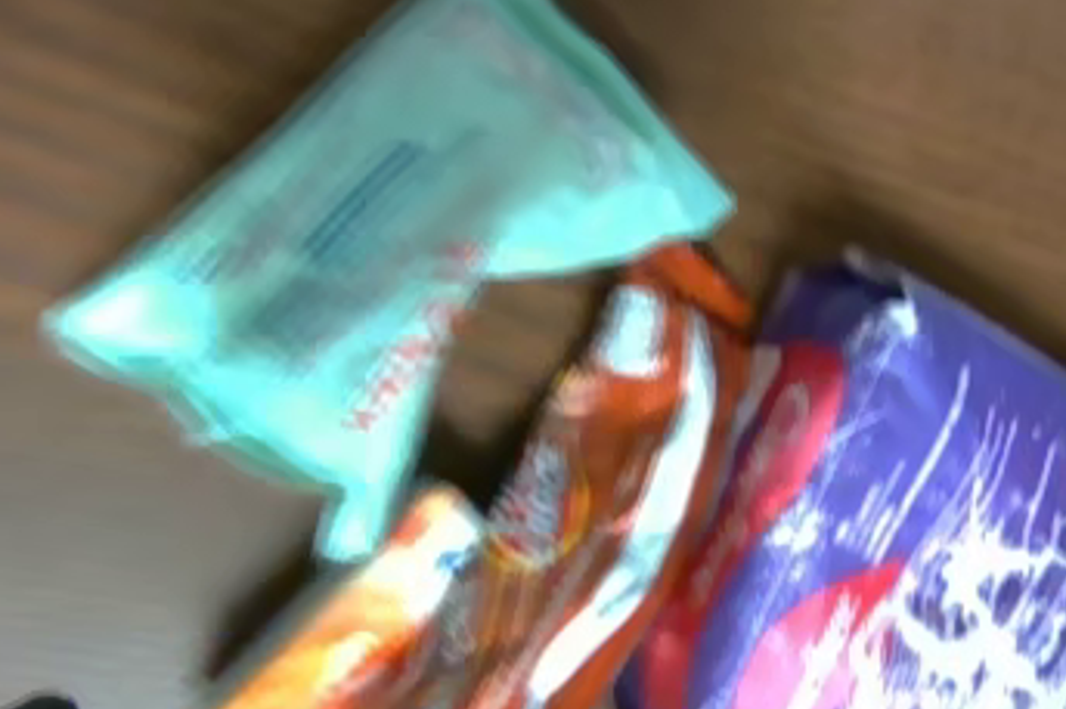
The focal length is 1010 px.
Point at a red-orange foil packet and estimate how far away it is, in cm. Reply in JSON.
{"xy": [559, 592], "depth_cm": 21.1}
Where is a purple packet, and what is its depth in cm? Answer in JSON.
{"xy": [931, 595], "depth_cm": 22.2}
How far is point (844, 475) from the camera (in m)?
0.214
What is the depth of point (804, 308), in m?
0.245
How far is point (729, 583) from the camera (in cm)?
21.5
